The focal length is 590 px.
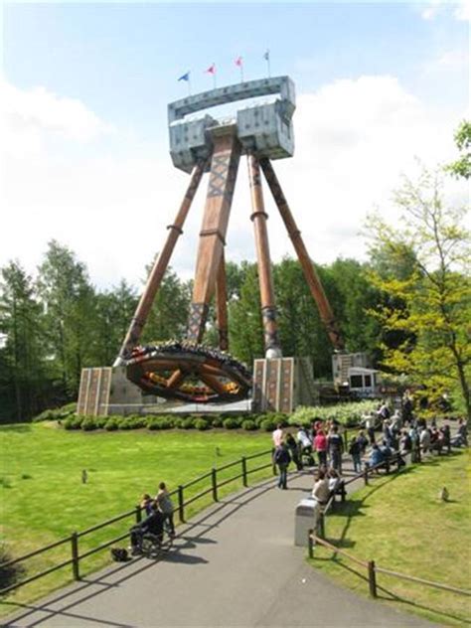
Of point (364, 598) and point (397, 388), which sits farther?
point (397, 388)

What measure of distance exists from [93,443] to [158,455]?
7.06 meters

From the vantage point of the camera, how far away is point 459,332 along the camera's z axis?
15875 millimetres

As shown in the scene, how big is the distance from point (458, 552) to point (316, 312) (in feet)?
186

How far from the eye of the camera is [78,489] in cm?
2095

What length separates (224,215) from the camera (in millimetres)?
46875

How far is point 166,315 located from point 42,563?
190 ft

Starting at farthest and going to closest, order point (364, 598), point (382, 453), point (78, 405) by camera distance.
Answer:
point (78, 405) > point (382, 453) > point (364, 598)

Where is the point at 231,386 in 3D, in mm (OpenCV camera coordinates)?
(-342, 5506, 45469)

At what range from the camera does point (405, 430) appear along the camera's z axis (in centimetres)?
2509

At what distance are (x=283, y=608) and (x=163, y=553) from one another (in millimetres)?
4203

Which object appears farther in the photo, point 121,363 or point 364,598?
point 121,363

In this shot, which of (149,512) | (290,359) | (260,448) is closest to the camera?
(149,512)

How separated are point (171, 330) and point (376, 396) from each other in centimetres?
3412

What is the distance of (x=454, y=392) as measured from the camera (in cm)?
2539

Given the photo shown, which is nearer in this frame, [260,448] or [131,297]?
[260,448]

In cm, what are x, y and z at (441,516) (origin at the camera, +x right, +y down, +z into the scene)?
(572, 561, 1650)

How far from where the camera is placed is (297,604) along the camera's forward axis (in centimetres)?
1120

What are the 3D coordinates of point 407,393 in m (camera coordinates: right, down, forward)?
(9.83, 4.56, 33.91)

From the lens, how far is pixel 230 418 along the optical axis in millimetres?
34656

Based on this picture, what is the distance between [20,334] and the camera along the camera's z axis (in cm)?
5675

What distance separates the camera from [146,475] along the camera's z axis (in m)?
22.8

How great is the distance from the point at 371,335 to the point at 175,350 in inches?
1408
